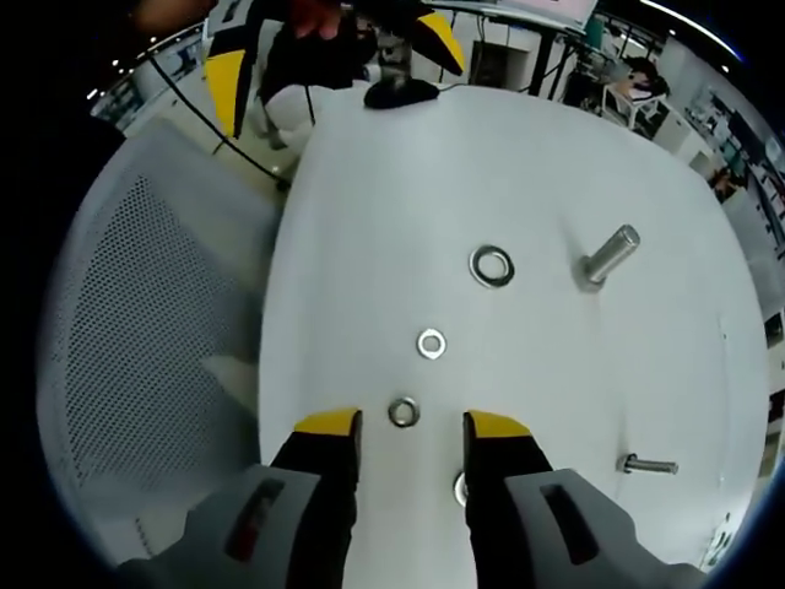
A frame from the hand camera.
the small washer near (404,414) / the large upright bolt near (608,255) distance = 0.18 m
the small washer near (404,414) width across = 0.02 m
